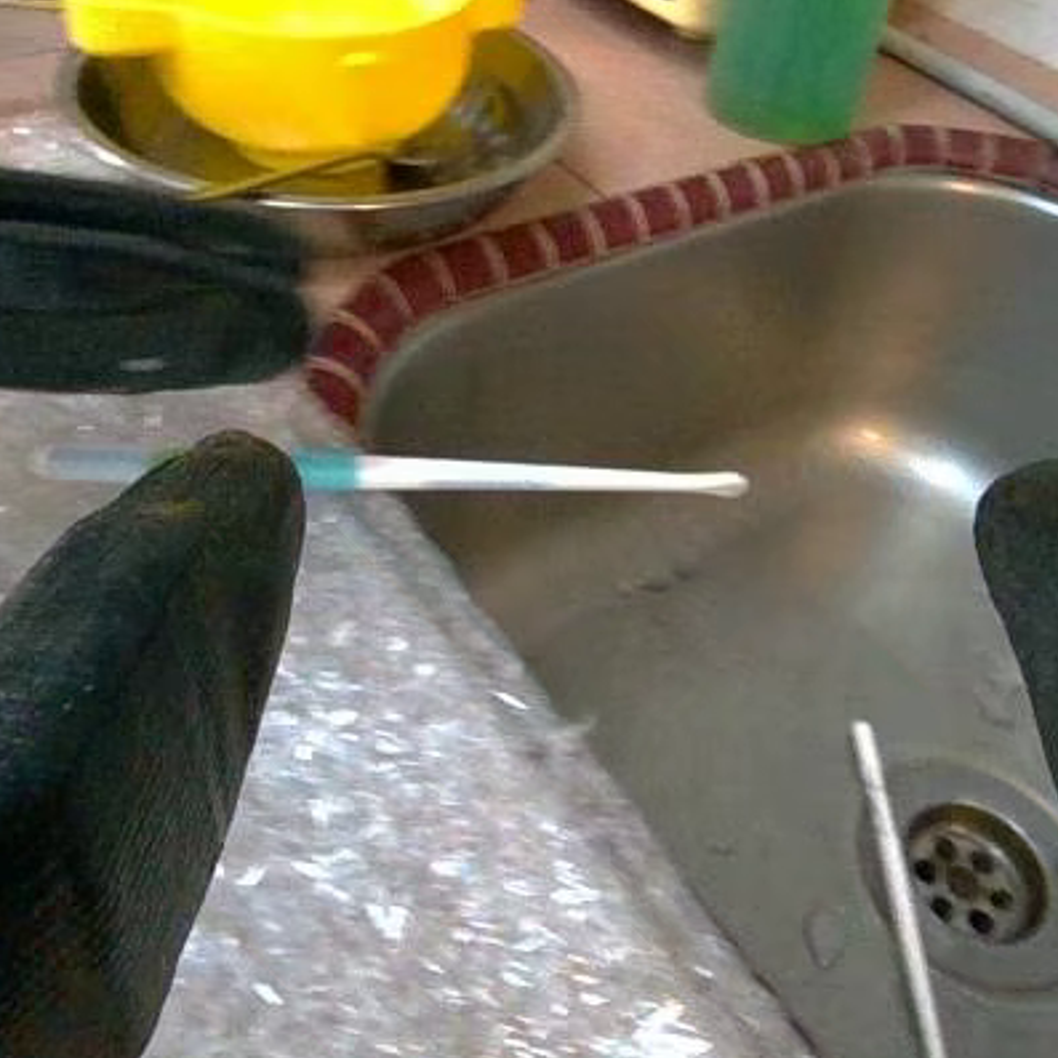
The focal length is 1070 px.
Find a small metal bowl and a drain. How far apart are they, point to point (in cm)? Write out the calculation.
Small metal bowl: at (521, 91), depth ~ 36.0 cm
Drain: at (976, 864), depth ~ 37.0 cm
Difference across the image ~ 31.0 cm
Depth difference = 37.0 - 36.0 = 1.0 cm
Distance = sqrt(difference across the image**2 + depth difference**2) = sqrt(31.0**2 + 1.0**2) = 31.0 cm
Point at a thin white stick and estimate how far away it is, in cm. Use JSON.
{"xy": [870, 763], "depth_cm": 39.1}
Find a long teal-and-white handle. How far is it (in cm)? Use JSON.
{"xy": [329, 470], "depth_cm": 22.2}
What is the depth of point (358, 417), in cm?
28.5
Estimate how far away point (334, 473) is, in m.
0.22
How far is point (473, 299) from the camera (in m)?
0.33
